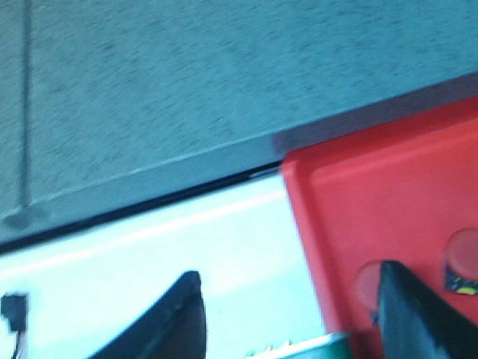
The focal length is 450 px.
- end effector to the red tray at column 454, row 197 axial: 28.2 centimetres
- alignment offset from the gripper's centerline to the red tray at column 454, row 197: right 14.7 centimetres, then down 9.1 centimetres
